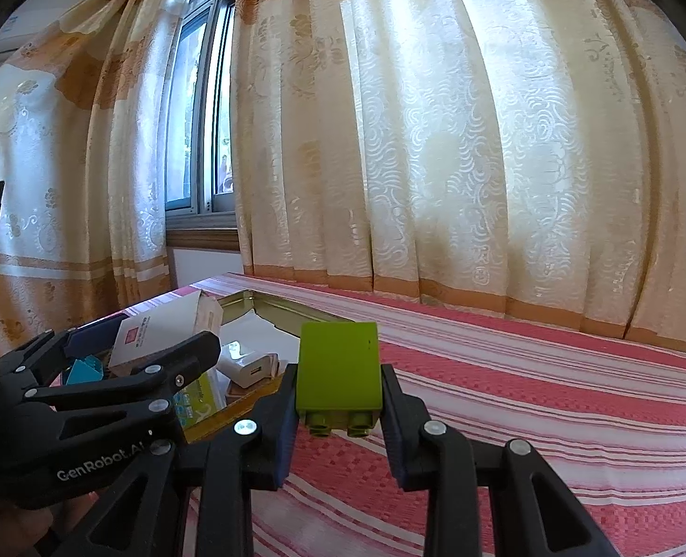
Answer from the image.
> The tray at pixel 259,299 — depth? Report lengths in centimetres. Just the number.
39.3
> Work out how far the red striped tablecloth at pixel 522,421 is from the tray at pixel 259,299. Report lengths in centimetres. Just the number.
35.7
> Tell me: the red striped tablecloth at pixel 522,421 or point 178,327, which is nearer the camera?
point 178,327
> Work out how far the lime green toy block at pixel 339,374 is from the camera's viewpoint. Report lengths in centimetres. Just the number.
10.1
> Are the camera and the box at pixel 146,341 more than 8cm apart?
yep
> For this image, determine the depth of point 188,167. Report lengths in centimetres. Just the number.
88.7
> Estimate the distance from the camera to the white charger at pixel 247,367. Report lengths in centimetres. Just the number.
22.9
